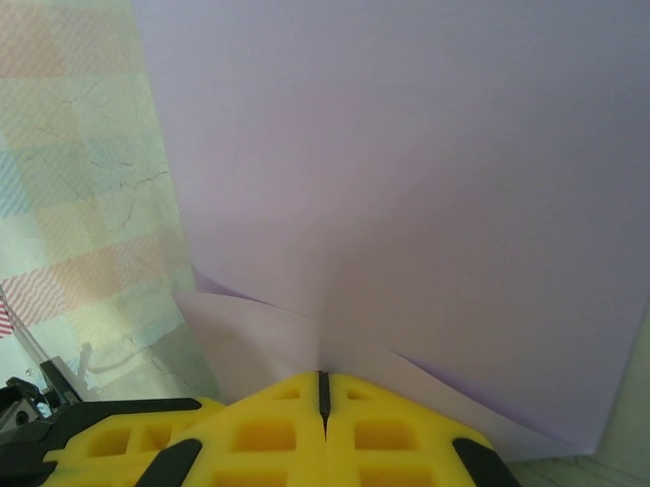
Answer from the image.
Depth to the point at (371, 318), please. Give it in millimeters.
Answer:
77 mm
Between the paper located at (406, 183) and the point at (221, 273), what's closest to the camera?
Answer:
The paper located at (406, 183)
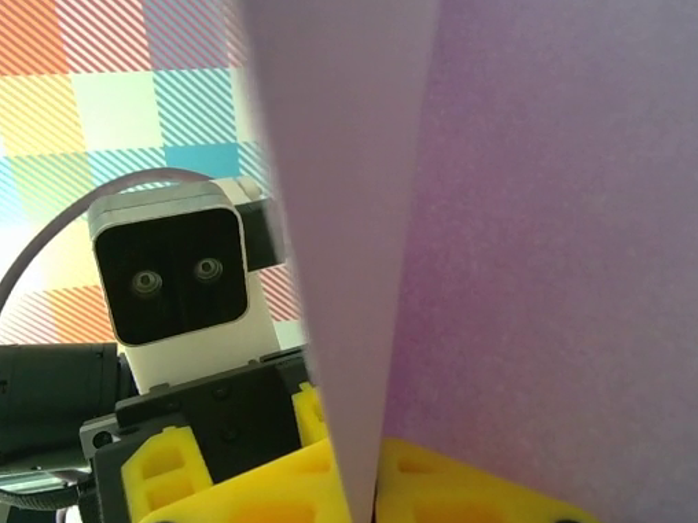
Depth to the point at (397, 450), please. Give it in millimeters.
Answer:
82 mm
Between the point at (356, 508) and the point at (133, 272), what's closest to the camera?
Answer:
The point at (356, 508)
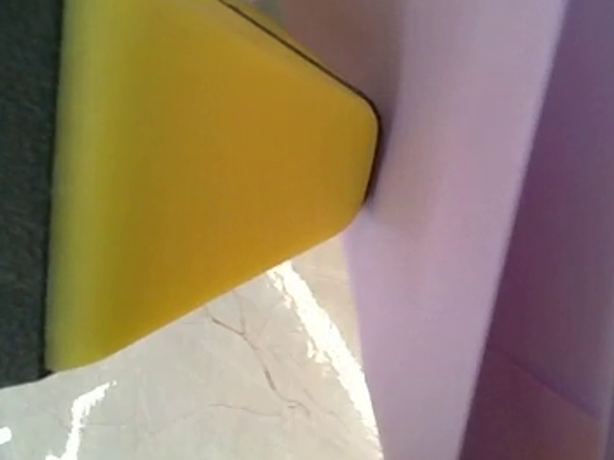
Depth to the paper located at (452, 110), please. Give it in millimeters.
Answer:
81 mm
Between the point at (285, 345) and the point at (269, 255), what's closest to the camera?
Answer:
The point at (269, 255)
